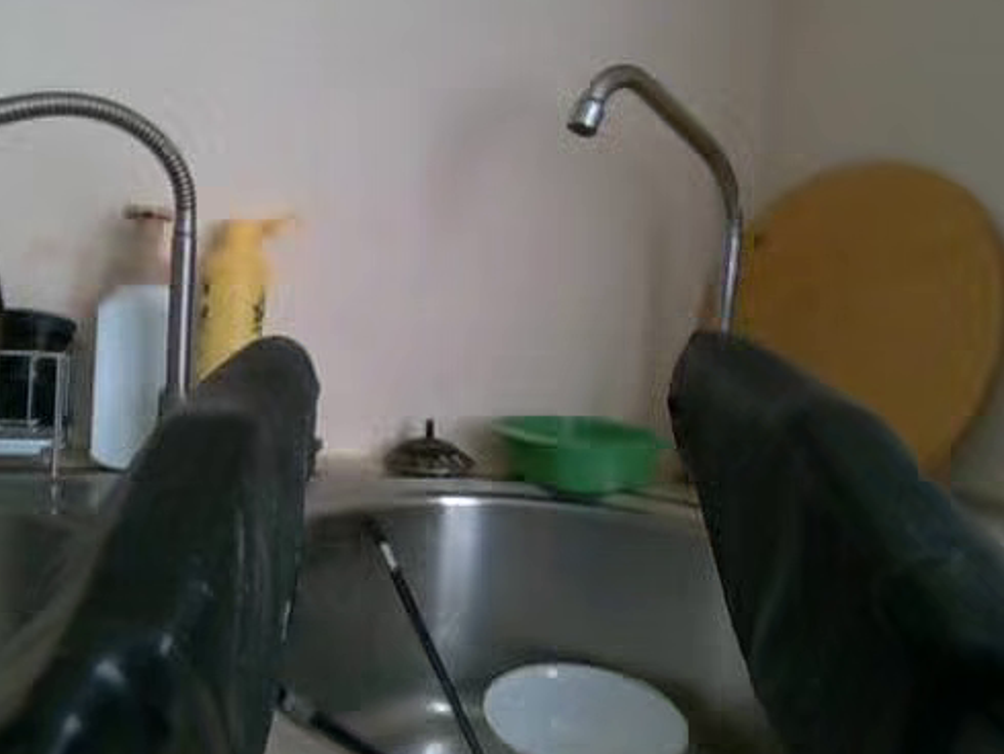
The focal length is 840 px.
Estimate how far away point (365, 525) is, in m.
0.590
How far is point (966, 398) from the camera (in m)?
0.558
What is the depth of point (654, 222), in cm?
80.3
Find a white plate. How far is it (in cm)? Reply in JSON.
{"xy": [584, 722], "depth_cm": 54.7}
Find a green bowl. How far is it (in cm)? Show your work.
Pixel: (574, 447)
Edge pixels: (507, 457), (660, 457)
Size in pixels = 660 - 507 = 153 px
Physical size ≈ 12.3 cm
Distance = focal length × physical size / size in pixels = 840 × 12.3 / 153 = 67.5 cm
